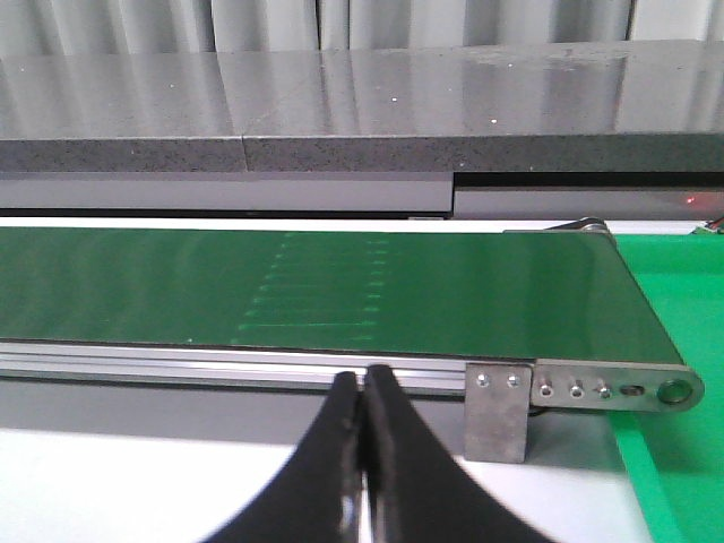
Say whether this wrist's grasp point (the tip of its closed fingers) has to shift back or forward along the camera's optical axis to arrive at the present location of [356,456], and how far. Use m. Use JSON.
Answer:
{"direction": "back", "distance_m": 0.035}

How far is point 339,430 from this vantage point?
88 millimetres

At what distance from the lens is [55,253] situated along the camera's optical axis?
0.415 m

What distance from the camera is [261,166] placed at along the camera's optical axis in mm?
563

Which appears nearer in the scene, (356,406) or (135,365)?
(356,406)

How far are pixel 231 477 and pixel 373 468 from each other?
9.81 inches

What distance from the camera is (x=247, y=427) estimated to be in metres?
0.345

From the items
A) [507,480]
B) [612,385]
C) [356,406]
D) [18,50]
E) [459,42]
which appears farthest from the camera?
[18,50]

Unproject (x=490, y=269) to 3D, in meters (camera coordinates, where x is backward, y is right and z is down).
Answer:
(-0.360, 0.081, 0.006)

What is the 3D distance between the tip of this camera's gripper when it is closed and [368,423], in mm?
27

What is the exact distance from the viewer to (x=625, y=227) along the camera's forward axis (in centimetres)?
53.0

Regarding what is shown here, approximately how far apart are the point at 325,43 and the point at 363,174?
0.510 m

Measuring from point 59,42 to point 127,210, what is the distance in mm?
647

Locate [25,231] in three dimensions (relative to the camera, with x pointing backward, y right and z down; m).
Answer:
(-0.452, -0.275, -0.023)

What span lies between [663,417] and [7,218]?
690mm

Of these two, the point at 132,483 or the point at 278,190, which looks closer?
the point at 132,483

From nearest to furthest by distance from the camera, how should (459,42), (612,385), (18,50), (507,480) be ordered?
(612,385) → (507,480) → (459,42) → (18,50)

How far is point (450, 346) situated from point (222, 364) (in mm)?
127

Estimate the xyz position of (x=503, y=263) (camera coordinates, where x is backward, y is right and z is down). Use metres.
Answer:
(-0.366, 0.091, 0.002)

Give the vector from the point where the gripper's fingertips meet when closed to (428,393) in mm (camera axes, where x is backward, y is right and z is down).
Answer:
(-180, 33, 40)

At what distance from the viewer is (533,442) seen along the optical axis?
317 mm

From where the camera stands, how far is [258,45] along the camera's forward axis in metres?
1.003

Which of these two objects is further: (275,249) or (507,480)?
(275,249)

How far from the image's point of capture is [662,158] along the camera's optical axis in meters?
0.506

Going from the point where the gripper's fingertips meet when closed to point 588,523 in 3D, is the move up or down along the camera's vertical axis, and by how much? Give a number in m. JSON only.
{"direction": "down", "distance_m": 0.096}

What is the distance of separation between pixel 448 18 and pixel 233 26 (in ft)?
1.241

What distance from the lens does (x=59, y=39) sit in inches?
41.71
